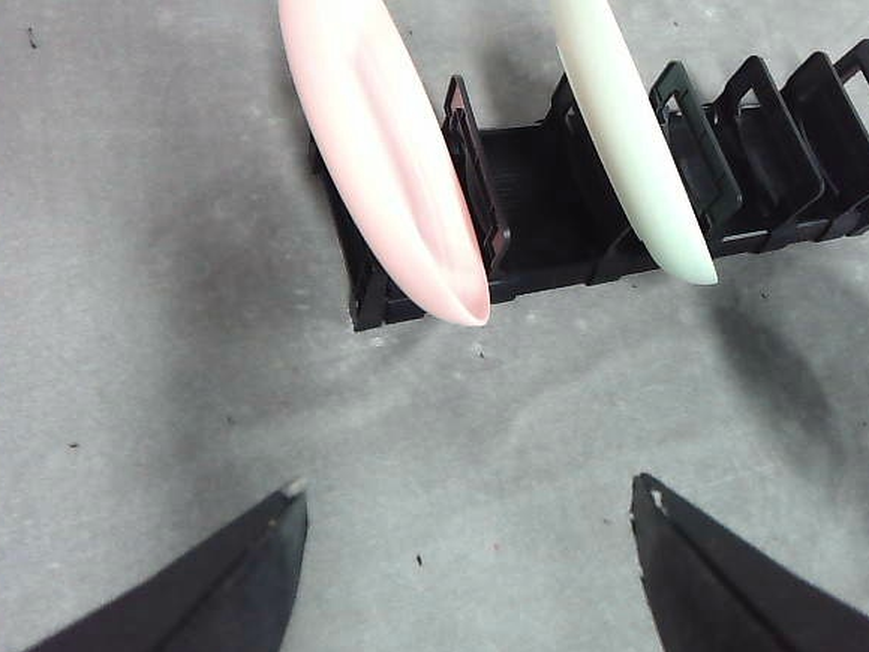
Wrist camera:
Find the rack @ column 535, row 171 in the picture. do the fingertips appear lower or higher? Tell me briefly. The fingertips are lower in the picture.
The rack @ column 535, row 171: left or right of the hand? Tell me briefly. That's right.
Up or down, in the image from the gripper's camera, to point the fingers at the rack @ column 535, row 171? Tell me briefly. That's a move up.
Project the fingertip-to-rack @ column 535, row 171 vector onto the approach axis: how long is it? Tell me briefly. 361 millimeters.
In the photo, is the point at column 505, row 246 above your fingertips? Yes.
